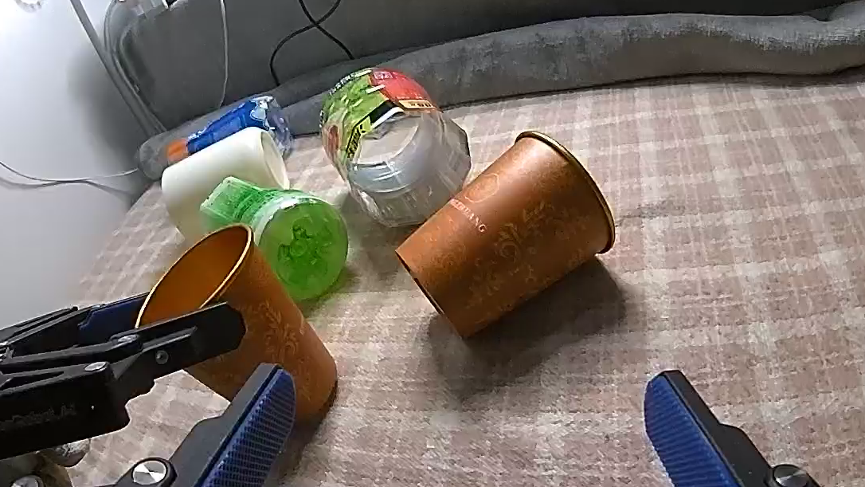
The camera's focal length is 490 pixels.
How big is the cup seen at x=534, y=214 along its longest side? close to 0.086 m
Can you estimate how wide the cup seen at x=534, y=214 actually is? I'd estimate 0.057 m.
Report the depth value at the cup seen at x=534, y=214. Around 0.204 m.
